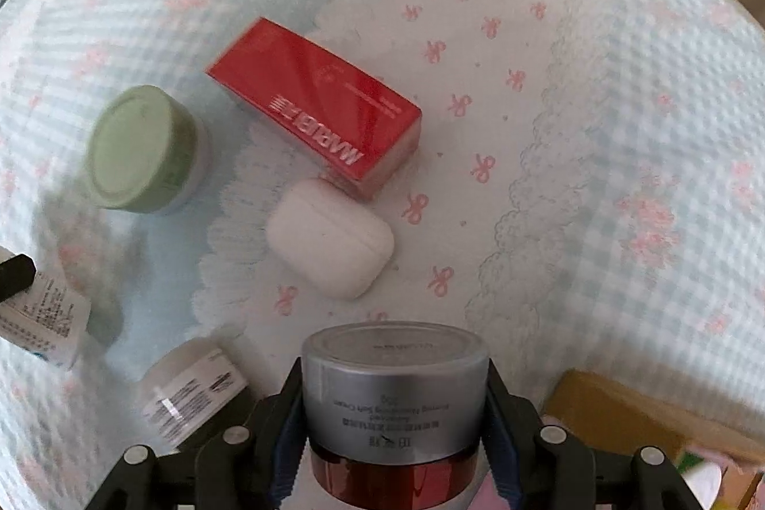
The width across the white earbud case works out to 2.4 inches.
Between the silver lid and the white earbud case, the nearer to the camera turns out to be the silver lid.
Of the red box and the bedspread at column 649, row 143, the one nearer the lens is the red box.
The vector from the white earbud case at column 330, row 238 to the silver lid at column 393, row 391 has a length of 3.9 inches.
